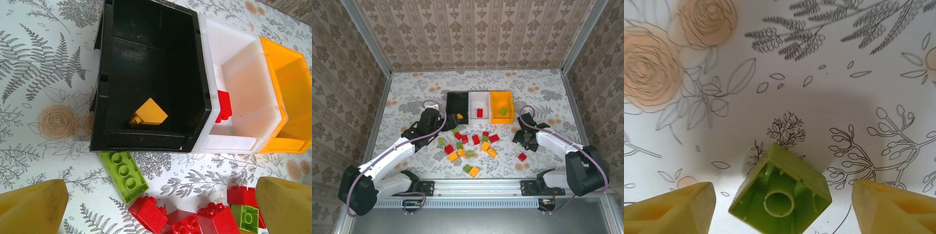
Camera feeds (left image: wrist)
The left/right gap between the gripper fingers and the black bin near 104,73 measures 2 inches to the left.
Measured at the fingertips, my distance to the orange brick near 148,113 is 5 inches.
From the viewpoint of this photo, the black bin near 104,73 is 7 inches away.
